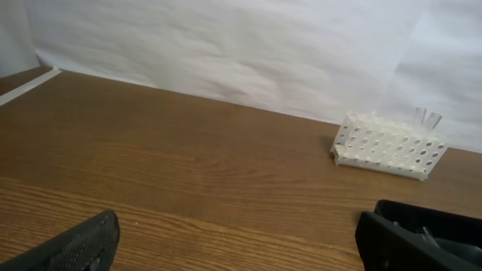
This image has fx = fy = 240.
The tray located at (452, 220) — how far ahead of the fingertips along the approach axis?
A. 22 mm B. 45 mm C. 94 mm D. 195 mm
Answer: D
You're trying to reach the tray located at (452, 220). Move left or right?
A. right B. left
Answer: A
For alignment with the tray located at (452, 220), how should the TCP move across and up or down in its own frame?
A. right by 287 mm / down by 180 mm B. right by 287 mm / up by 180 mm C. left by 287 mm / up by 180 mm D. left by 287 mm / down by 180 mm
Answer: A
